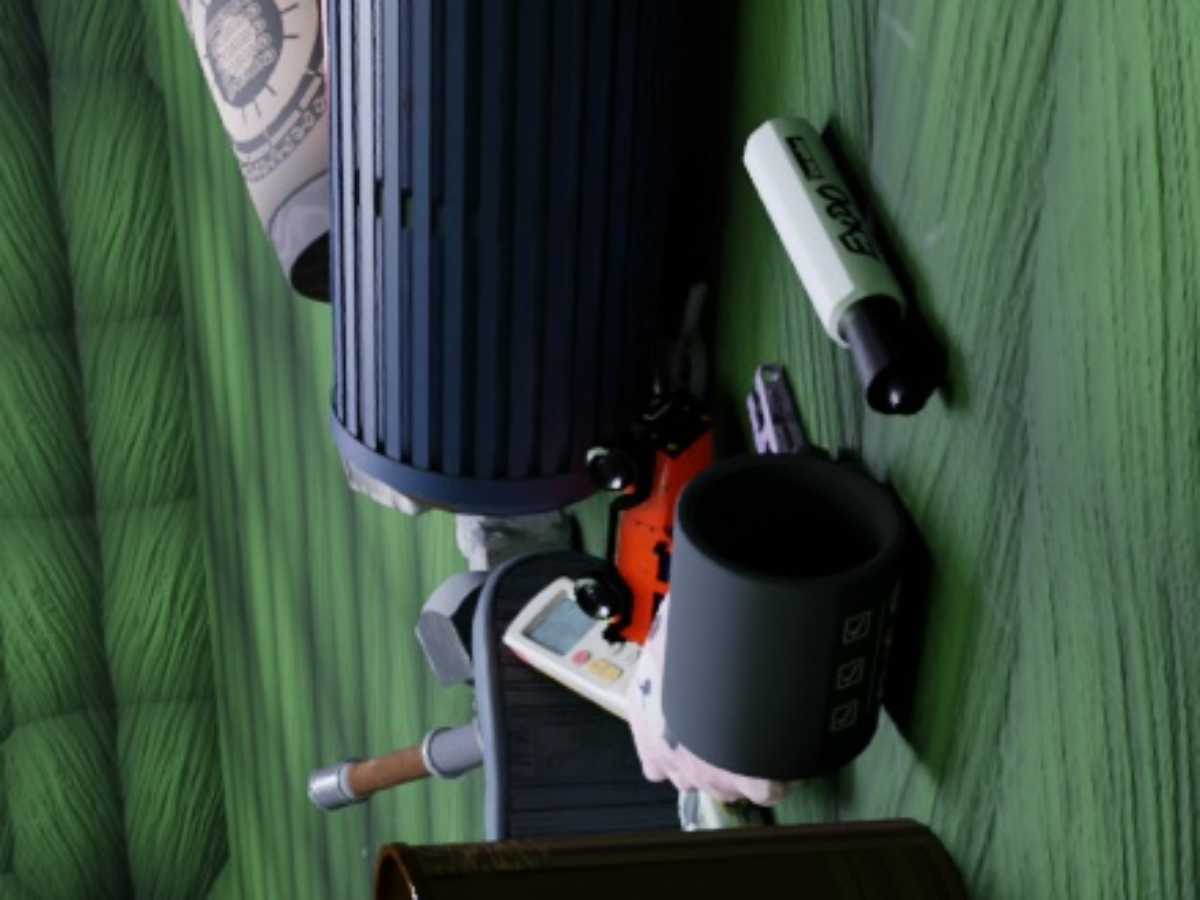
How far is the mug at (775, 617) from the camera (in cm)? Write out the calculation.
Edge pixels: (794, 451), (794, 783)
Actual size ≈ 10.6 cm
Size in pixels = 783 - 451 = 332 px
Focal length ≈ 2520 px
Distance = focal length · actual size / size in pixels = 2520 · 10.6 / 332 = 80.5 cm
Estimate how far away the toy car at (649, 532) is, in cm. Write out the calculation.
Edge pixels: (695, 398), (607, 637)
Actual size ≈ 9.5 cm
Size in pixels = √((695 - 607)² + (637 - 398)²) = 255 px
Distance = focal length · actual size / size in pixels = 2520 · 9.5 / 255 = 93.9 cm
